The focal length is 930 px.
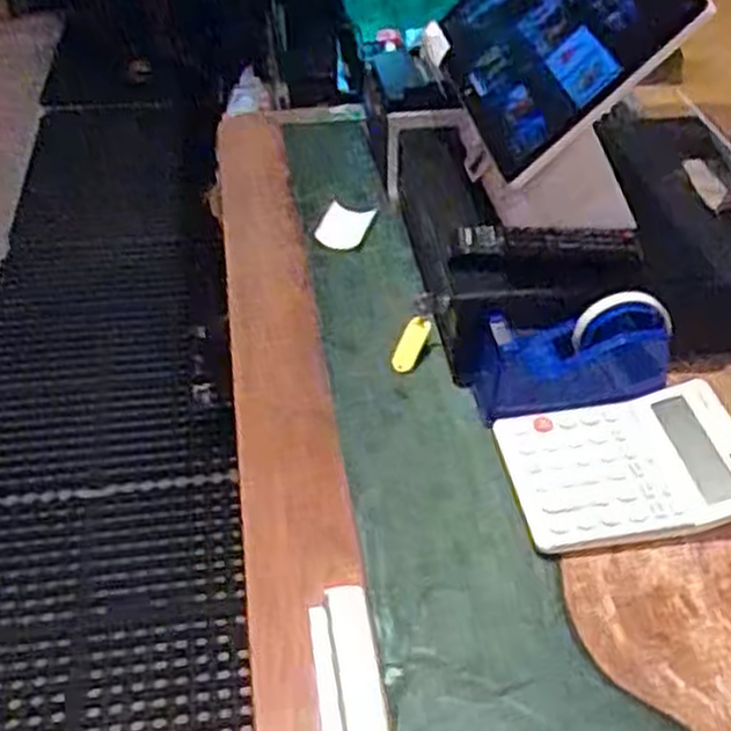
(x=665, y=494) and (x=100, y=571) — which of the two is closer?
(x=665, y=494)

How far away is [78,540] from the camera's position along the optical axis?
180.5 cm

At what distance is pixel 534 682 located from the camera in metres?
0.606

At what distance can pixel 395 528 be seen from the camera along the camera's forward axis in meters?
0.722

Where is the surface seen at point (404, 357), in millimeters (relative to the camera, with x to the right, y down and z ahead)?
(36, -7, 846)

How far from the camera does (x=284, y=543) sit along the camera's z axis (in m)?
0.713

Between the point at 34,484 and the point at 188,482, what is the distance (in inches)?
12.62

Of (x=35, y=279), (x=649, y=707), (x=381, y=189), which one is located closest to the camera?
(x=649, y=707)

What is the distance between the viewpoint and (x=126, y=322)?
7.350ft

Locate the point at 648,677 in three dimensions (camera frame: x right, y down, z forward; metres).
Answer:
(0.184, 0.203, 0.606)

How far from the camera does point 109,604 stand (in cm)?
171.1

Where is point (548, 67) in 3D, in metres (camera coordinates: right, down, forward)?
(0.147, -0.240, 0.737)

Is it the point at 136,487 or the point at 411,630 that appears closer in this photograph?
the point at 411,630

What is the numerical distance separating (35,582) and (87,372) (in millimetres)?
589

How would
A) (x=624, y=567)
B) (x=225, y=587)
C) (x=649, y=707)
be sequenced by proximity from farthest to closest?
(x=225, y=587) > (x=624, y=567) > (x=649, y=707)

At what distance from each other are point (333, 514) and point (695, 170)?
0.499 metres

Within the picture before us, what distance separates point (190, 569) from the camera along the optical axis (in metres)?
1.758

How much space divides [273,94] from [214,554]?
0.910 m

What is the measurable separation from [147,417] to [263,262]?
1.035m

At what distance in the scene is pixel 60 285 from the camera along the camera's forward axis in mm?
2357

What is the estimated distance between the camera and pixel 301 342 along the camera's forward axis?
89.0cm

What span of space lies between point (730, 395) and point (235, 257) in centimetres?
57.7
